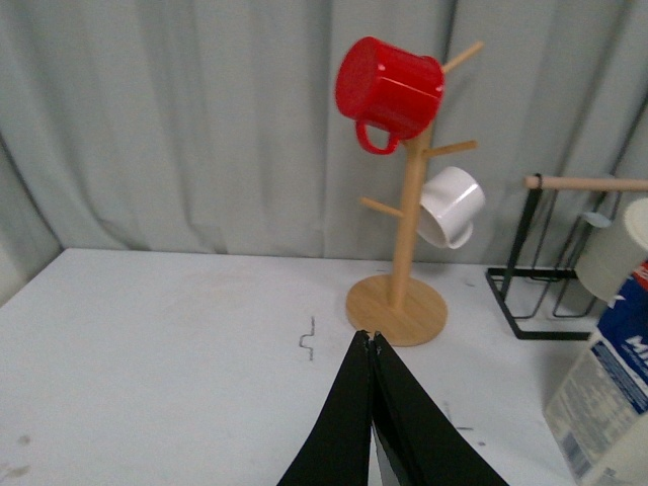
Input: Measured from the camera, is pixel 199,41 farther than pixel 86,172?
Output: no
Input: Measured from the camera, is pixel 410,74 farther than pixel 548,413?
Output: no
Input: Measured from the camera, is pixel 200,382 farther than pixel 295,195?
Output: no
